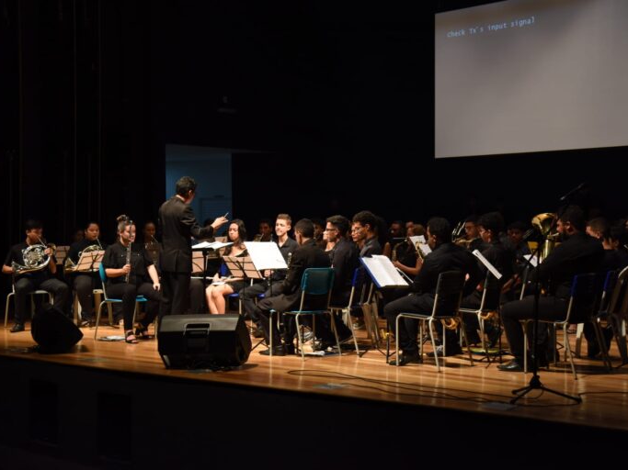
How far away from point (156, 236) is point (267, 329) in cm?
519

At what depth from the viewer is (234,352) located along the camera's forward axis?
613cm

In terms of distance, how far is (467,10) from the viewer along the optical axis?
9.46 meters

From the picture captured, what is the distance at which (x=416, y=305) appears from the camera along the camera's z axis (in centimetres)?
647

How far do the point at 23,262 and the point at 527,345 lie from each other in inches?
224

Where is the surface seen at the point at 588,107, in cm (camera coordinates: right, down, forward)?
(288, -133, 857)

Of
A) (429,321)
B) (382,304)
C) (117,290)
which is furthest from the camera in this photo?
(382,304)

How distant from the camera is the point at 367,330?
8328 mm

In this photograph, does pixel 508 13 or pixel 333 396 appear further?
pixel 508 13

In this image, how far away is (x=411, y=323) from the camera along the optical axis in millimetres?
6668

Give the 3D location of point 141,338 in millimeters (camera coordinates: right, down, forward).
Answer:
(-1759, 1053, 8397)

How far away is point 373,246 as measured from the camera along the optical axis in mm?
7644

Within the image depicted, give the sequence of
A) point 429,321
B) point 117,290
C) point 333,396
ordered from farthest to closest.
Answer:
1. point 117,290
2. point 429,321
3. point 333,396

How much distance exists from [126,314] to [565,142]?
4932mm

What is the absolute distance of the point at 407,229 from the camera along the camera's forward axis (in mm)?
10310

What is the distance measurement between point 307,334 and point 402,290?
1.17 m

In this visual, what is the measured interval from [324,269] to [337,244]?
23.5 inches

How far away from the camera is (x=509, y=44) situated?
359 inches

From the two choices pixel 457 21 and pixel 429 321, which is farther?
pixel 457 21

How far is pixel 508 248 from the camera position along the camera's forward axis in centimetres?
725

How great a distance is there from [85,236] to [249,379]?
5.23 meters

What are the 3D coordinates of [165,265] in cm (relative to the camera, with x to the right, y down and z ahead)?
(-130, 27, 723)

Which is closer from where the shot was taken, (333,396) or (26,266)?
(333,396)
